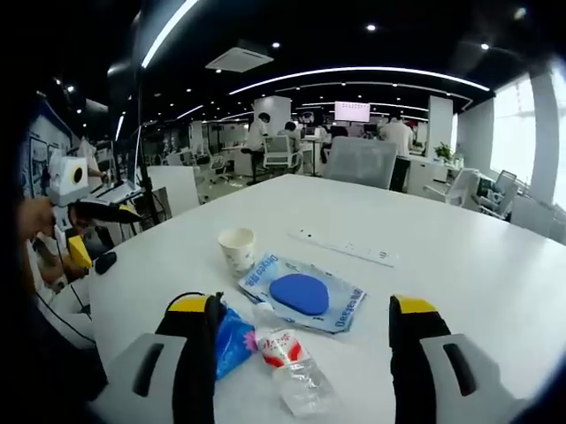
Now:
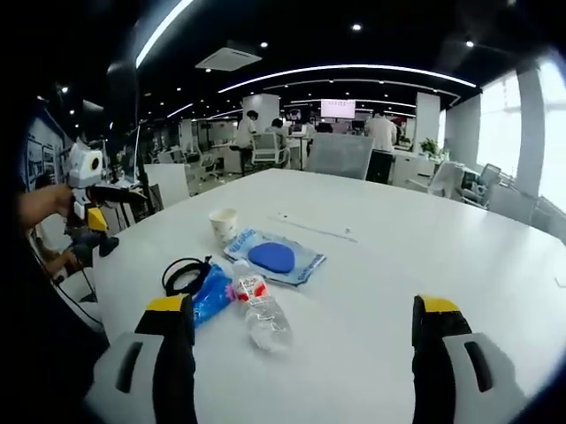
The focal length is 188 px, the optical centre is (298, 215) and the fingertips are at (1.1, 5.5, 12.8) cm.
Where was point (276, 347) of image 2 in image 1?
[317, 415]
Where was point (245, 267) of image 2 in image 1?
[269, 312]
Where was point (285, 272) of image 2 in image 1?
[318, 314]
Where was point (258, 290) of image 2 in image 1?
[293, 352]
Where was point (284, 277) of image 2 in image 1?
[318, 323]
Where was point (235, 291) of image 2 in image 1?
[260, 350]
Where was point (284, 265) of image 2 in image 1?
[316, 305]
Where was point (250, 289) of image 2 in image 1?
[282, 350]
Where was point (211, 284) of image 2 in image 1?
[227, 334]
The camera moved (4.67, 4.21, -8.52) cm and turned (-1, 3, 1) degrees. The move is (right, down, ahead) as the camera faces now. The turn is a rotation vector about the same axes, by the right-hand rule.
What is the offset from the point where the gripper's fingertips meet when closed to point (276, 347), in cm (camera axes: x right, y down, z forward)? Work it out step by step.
Same point in image 1: (317, 415)
Lens distortion: too large to triangulate
Estimated depth ≈ 21.7 cm
Right of the camera ≈ -3.1 cm
Down from the camera ≈ 18.8 cm
Offset = (right, down, depth) − fingertips = (-3.1, 18.8, 21.7) − (1.1, 5.5, 12.8) = (-4.2, 13.3, 8.9) cm
Between the fingers? no
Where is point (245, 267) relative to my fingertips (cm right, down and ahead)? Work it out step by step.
Same point in image 1: (269, 312)
Lens distortion: too large to triangulate
Estimated depth ≈ 32.8 cm
Right of the camera ≈ -9.7 cm
Down from the camera ≈ 9.6 cm
Offset = (right, down, depth) − fingertips = (-9.7, 9.6, 32.8) − (1.1, 5.5, 12.8) = (-10.8, 4.1, 20.0) cm
Between the fingers? no
